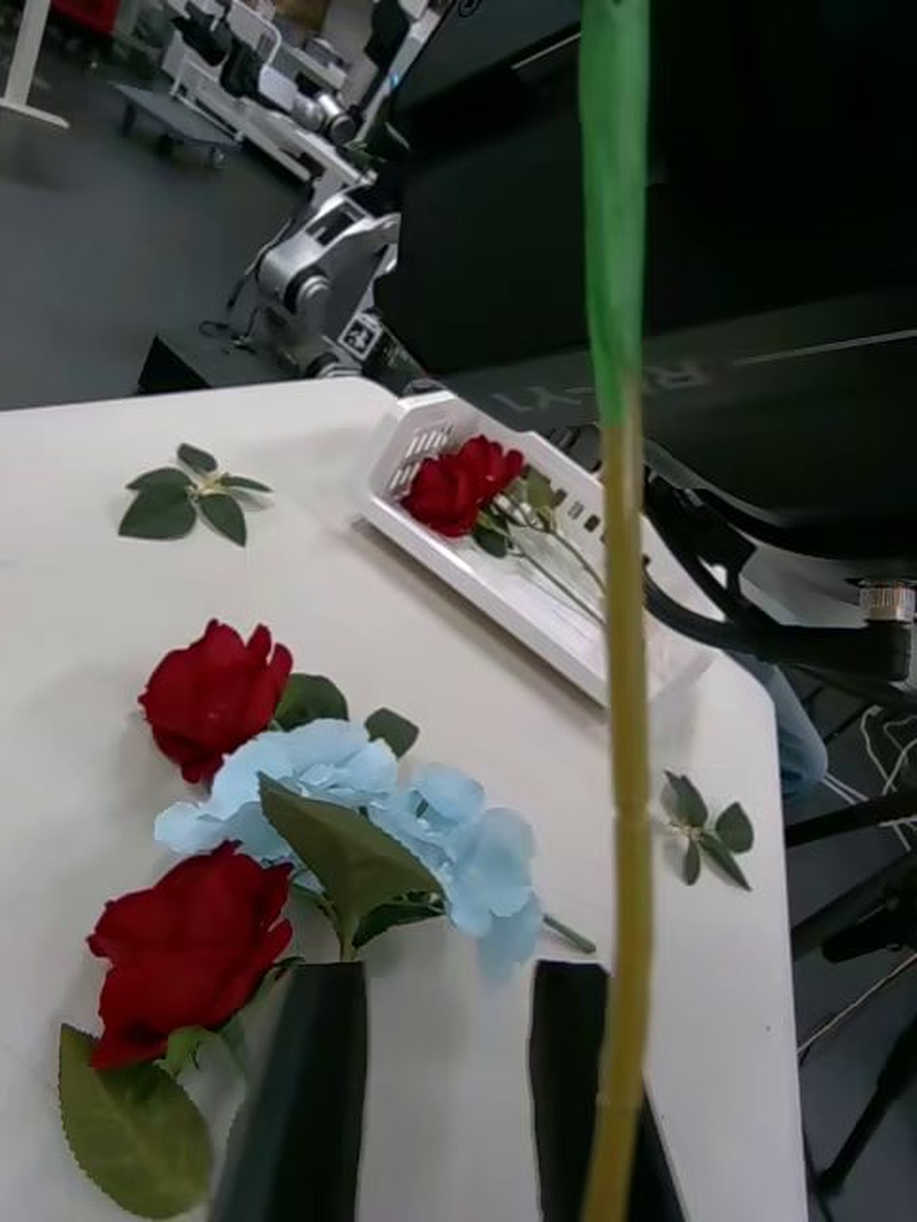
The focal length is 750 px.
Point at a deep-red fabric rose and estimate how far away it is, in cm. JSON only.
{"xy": [205, 940], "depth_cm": 27.9}
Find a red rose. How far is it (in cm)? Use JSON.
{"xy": [447, 493], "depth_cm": 73.6}
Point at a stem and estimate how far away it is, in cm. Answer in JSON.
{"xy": [581, 940], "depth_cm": 47.1}
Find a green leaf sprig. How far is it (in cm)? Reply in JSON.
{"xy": [163, 503], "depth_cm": 56.8}
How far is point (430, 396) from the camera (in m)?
0.753
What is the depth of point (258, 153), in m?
5.875
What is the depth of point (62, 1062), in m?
0.274
